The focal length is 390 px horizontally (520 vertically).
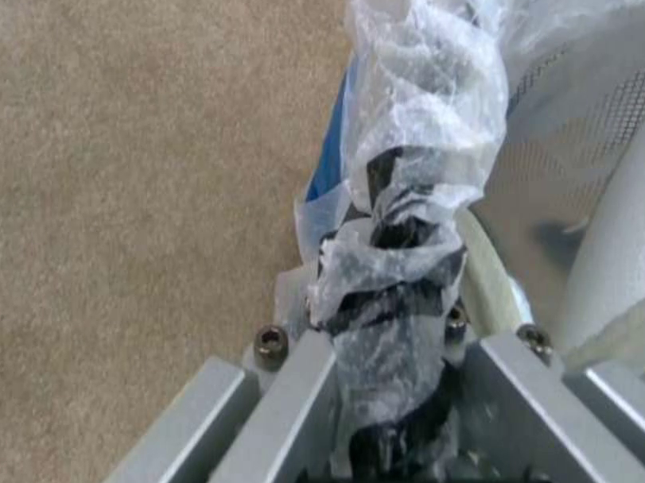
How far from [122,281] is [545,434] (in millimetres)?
321

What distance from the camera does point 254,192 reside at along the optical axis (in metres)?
0.368

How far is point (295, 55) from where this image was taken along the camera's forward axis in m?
0.414

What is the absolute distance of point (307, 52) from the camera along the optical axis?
42.0cm

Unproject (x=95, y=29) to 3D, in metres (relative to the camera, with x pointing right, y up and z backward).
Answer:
(-0.207, 0.146, -0.355)

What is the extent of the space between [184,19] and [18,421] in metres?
0.291

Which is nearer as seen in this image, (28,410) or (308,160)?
(28,410)

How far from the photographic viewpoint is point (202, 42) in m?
0.385

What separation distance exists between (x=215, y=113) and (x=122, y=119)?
80 mm

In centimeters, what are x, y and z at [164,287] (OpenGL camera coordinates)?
(-13.1, -2.8, -32.7)

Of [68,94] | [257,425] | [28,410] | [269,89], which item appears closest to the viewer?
[257,425]

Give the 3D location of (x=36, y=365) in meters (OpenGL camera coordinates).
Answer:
(-0.209, -0.068, -0.290)

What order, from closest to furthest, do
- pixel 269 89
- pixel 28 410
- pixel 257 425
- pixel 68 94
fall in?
pixel 257 425 → pixel 28 410 → pixel 68 94 → pixel 269 89

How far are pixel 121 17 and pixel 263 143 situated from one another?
0.159m

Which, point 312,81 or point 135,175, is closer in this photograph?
point 135,175

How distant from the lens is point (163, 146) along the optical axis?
0.351 m

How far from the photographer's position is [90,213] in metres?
0.322

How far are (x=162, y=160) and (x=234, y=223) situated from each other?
0.075 m

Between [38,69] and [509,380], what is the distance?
40.1 centimetres

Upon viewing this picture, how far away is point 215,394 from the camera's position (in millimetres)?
80

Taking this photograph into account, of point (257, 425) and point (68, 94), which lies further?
point (68, 94)

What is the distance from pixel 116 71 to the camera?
0.353m

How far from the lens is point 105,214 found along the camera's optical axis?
0.325m
